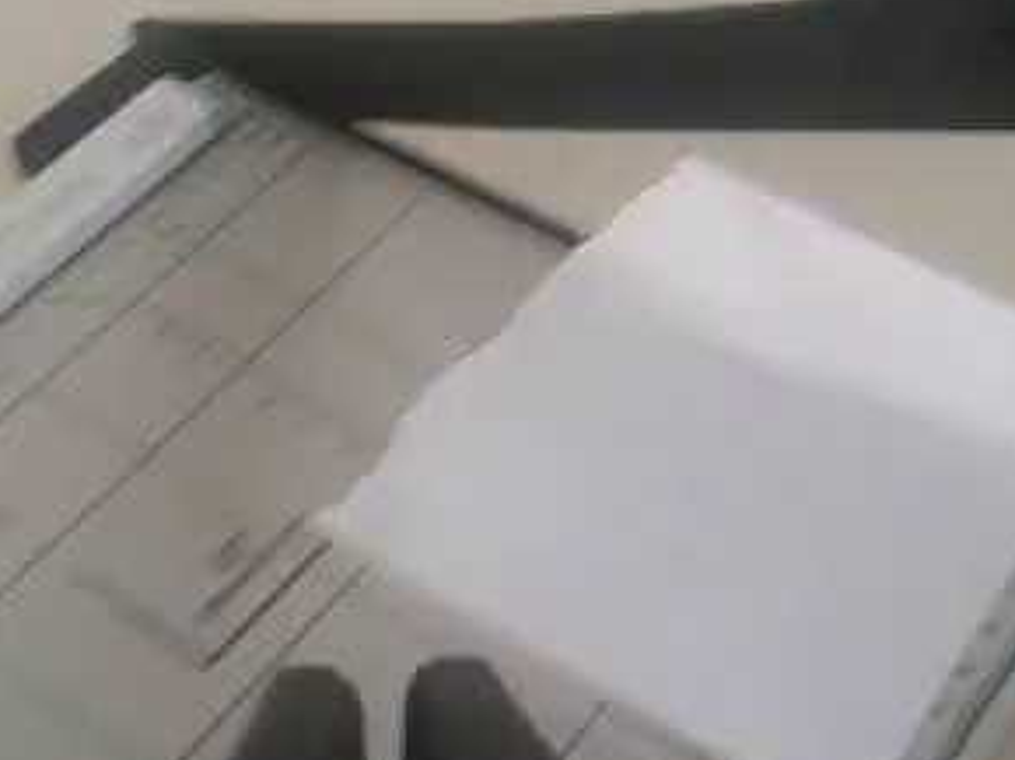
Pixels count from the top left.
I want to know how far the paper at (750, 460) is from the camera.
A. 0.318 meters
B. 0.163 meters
A.
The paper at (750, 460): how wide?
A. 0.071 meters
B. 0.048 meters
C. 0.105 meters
C.
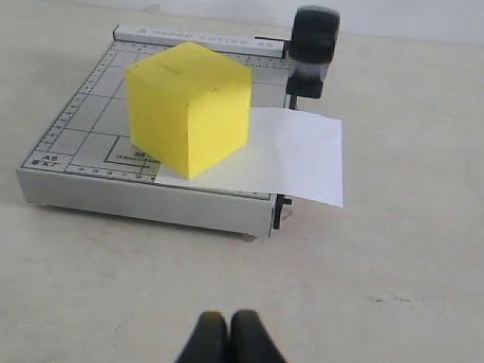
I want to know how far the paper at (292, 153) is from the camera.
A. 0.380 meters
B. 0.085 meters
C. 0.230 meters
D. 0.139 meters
A.
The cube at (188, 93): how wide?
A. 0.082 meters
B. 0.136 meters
A.
